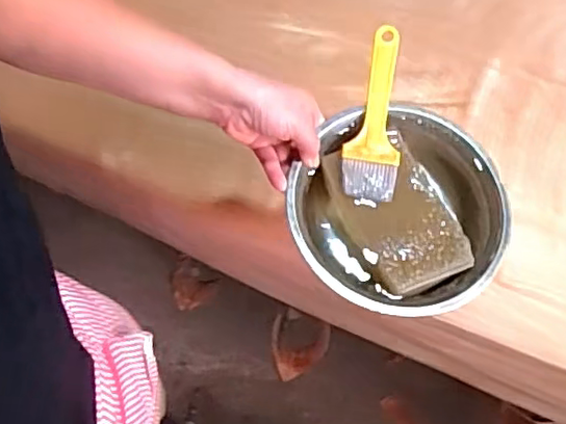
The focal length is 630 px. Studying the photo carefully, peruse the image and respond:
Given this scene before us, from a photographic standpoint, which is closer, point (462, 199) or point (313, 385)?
point (462, 199)

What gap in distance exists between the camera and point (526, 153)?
716mm

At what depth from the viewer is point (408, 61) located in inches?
29.65

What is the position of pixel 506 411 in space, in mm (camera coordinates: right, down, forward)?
(480, 429, 1355)

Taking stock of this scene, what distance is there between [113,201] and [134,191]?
0.095 metres

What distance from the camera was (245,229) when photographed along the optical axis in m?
0.733

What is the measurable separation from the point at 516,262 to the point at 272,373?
30.83 inches

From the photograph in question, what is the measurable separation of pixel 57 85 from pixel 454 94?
18.09 inches

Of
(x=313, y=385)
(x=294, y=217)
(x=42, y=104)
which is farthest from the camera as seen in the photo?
(x=313, y=385)

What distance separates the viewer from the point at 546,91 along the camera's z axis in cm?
72.5

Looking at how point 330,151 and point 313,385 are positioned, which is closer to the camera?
point 330,151

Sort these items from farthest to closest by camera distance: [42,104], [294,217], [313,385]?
[313,385] > [42,104] > [294,217]

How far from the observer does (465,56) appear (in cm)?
75.1

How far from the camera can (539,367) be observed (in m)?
0.714

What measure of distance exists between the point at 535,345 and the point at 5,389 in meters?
0.569

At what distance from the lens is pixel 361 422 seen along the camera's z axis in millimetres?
1349

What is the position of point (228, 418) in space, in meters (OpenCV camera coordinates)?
(-0.116, 0.438, 1.327)

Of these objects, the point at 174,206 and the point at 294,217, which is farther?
the point at 174,206

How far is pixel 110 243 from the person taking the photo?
1.394 m

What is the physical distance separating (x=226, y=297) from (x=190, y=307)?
0.269 ft

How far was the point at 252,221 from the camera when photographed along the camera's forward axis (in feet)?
2.368

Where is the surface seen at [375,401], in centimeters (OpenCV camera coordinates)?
(19.9, 41.0, 135.5)

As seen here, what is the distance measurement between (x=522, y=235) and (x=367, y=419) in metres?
0.781
